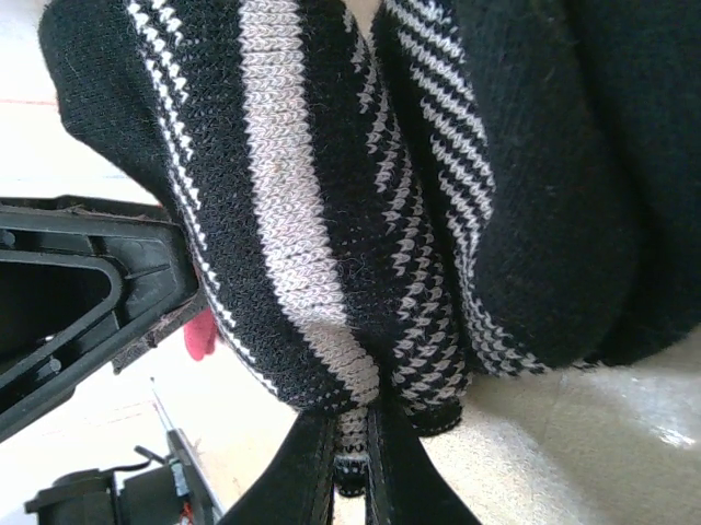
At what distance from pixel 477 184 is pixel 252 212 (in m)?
0.034

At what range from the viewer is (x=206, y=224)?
6.4 cm

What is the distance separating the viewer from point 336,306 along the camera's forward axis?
6.7 centimetres

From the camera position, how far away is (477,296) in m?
0.064

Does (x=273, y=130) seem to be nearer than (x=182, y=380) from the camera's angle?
Yes

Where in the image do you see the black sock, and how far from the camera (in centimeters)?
(330,219), 6.5 centimeters

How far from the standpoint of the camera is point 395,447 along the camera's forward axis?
63 millimetres

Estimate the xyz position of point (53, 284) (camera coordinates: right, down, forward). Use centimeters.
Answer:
(-8.4, 0.7, 12.1)

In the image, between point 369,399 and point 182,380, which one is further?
point 182,380

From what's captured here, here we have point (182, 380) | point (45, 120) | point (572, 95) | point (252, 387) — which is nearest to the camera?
point (572, 95)

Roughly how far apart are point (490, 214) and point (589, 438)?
0.044 m

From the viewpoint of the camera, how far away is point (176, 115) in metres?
0.061

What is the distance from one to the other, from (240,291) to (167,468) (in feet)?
1.659

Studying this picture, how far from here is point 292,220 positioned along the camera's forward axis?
0.209 feet

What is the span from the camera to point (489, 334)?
65 mm

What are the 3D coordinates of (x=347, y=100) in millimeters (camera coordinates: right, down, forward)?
(0, -24, 63)

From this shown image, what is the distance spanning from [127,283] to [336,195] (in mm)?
57

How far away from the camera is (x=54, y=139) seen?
0.668m
